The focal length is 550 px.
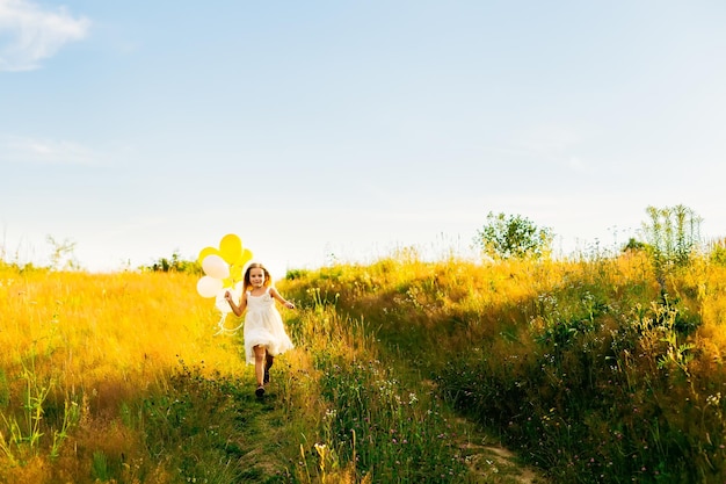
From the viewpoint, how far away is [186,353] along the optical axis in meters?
7.62

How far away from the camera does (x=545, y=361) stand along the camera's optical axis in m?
6.47

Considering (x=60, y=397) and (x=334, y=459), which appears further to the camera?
(x=60, y=397)

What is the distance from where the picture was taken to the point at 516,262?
437 inches

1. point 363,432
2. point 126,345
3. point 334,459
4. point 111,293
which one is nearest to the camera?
point 334,459

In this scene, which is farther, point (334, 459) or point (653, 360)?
point (653, 360)

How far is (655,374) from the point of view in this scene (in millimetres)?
5324

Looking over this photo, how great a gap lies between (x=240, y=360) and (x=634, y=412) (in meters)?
5.30

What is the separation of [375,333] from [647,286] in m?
4.42

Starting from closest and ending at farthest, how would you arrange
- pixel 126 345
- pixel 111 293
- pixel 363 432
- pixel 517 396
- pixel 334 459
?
1. pixel 334 459
2. pixel 363 432
3. pixel 517 396
4. pixel 126 345
5. pixel 111 293

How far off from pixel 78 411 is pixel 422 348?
5.08 meters

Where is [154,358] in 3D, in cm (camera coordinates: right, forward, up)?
(-275, 727, -153)

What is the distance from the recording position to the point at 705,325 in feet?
19.0

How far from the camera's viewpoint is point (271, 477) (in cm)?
485

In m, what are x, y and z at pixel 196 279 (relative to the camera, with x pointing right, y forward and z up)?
(-4.75, 15.67, -1.06)

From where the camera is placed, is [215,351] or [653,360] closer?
[653,360]

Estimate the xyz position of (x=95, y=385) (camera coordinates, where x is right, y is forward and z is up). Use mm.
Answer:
(-3099, 6371, -1667)

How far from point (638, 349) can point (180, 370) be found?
5385 millimetres

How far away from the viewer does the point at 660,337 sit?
5801mm

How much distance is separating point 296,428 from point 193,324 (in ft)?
15.2

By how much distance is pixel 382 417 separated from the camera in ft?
18.5

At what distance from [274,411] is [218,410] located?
0.64m

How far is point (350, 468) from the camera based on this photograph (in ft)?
14.8
